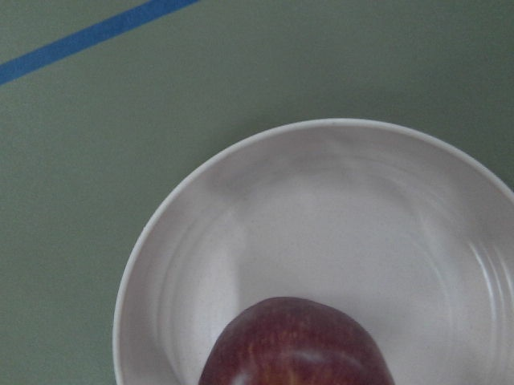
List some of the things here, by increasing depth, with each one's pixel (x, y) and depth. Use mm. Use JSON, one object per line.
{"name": "red apple", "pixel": [275, 341], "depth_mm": 130}
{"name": "white plate", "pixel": [395, 228], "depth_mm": 181}
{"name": "blue tape strip", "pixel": [126, 21], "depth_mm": 191}

